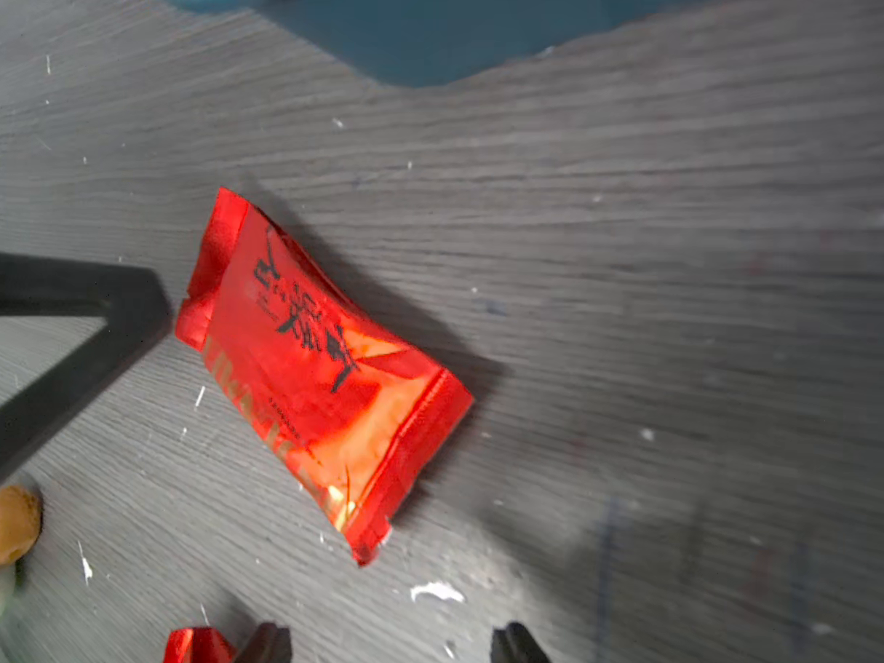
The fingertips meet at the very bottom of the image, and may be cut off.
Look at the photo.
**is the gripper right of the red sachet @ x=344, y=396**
Yep

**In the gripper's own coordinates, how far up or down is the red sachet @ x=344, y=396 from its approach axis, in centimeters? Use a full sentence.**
The up/down offset of the red sachet @ x=344, y=396 from the tool axis, in gripper coordinates, is 2.6cm up.

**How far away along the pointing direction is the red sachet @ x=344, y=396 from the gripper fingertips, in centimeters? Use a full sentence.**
The approach-axis offset between the TCP and the red sachet @ x=344, y=396 is 4.4cm.

